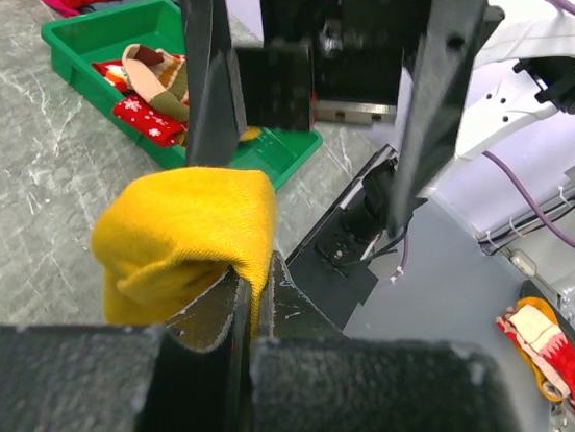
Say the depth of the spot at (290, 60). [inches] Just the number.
8
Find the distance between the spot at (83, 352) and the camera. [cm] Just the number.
3
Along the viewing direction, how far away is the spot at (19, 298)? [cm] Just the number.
40
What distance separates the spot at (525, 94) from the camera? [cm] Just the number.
46
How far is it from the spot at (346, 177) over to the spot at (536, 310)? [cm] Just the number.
43
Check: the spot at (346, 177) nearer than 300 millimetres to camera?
no
